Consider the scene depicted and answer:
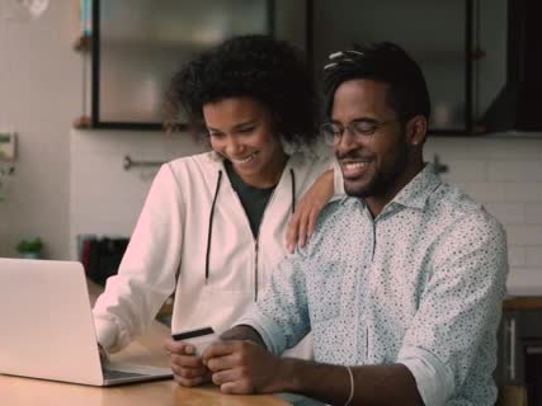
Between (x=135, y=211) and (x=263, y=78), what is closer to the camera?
(x=263, y=78)

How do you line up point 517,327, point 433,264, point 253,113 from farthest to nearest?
point 517,327
point 253,113
point 433,264

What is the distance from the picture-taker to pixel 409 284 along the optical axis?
1.95m

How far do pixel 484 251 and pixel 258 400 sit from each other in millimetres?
513

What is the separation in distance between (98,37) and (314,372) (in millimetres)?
3098

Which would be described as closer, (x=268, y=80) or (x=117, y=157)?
(x=268, y=80)

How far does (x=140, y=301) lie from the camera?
226cm

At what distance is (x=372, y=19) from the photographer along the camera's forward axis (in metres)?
4.73

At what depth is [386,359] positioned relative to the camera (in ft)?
6.52

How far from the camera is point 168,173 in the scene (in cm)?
244

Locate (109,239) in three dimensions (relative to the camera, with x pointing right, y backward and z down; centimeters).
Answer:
(-72, -455, 16)

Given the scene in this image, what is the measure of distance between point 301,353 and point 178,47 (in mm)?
2406

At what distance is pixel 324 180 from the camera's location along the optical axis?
2362 millimetres

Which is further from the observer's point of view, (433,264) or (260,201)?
(260,201)

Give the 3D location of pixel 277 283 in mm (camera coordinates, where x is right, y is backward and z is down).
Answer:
(14, -2218, 176)

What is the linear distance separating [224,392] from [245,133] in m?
0.78

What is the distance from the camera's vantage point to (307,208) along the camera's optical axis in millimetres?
2272

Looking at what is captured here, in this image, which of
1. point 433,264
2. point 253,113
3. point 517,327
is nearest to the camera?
point 433,264

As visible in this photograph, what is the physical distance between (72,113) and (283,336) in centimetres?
281

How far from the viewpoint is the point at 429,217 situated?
6.53 feet

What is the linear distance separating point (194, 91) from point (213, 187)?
9.5 inches

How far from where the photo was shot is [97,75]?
4.54m

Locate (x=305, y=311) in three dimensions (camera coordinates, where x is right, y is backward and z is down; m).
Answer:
(0.07, -2.20, 0.24)
